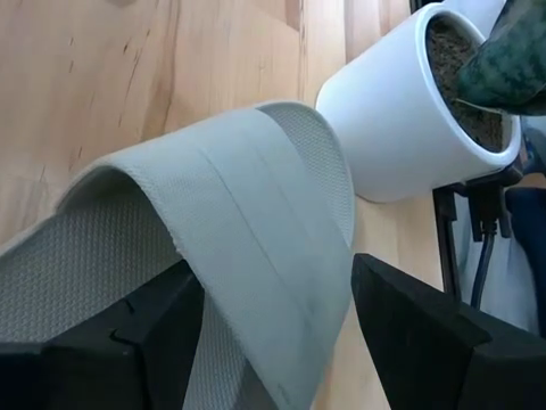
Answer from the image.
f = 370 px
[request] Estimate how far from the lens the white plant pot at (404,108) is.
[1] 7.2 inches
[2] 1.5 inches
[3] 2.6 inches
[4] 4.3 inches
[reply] [1] 7.2 inches
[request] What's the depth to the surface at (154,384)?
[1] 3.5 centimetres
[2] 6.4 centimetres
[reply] [2] 6.4 centimetres
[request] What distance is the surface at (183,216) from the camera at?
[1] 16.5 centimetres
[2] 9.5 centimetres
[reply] [2] 9.5 centimetres
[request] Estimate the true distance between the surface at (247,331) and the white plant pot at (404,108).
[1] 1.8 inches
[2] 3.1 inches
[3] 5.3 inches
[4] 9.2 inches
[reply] [3] 5.3 inches
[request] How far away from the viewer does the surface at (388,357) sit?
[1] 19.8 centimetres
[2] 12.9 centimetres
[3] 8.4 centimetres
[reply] [3] 8.4 centimetres
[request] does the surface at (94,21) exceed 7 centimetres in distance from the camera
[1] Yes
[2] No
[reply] [1] Yes
